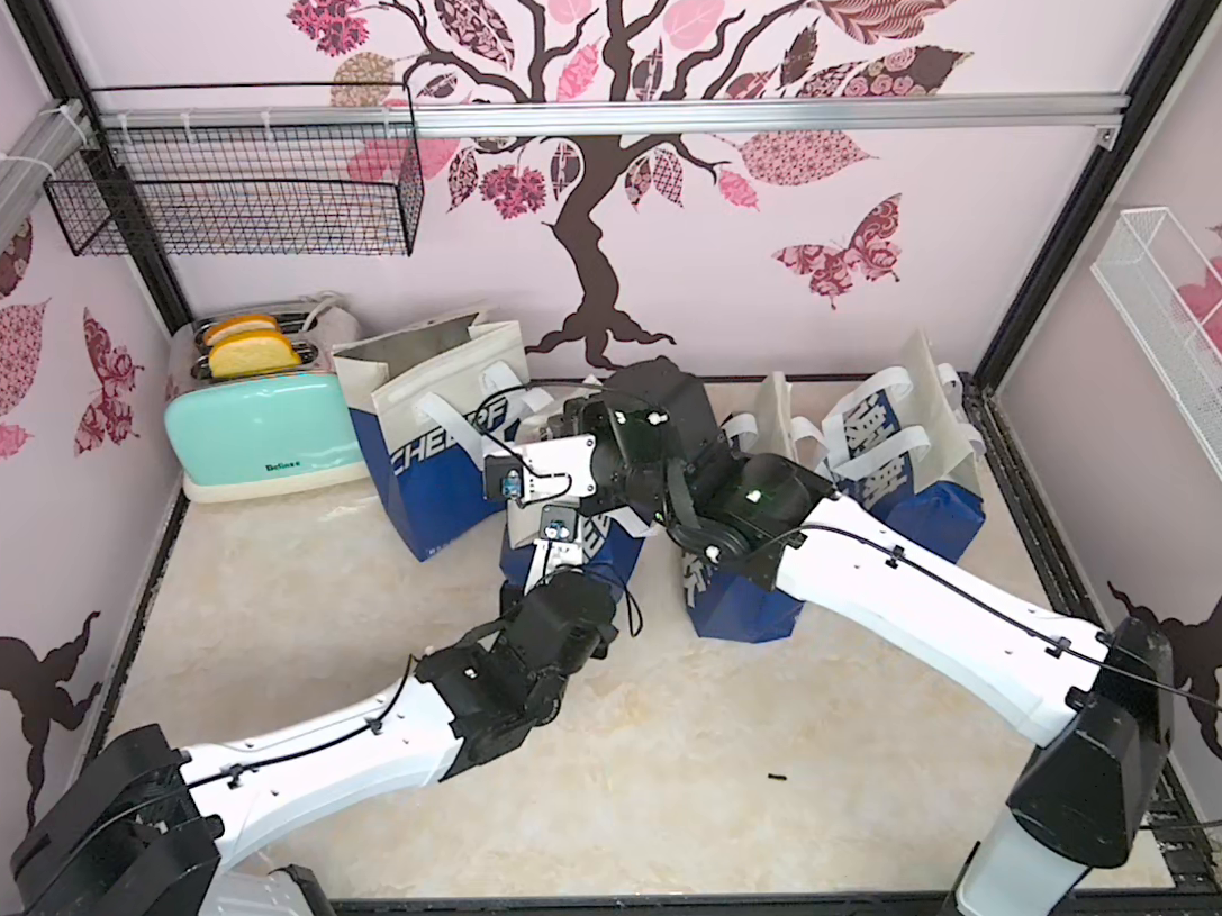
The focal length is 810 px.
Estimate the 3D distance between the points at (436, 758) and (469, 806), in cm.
33.3
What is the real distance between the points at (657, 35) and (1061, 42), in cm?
44.8
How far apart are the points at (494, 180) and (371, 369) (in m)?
0.315
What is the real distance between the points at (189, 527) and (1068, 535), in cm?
118.1
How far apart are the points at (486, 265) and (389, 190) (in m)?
0.312
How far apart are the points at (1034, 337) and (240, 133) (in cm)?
109.2
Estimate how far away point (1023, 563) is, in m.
1.031
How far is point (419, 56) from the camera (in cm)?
91.0
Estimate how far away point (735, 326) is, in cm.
123.2
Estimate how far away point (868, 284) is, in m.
1.157
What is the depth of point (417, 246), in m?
0.900
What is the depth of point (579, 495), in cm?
67.5
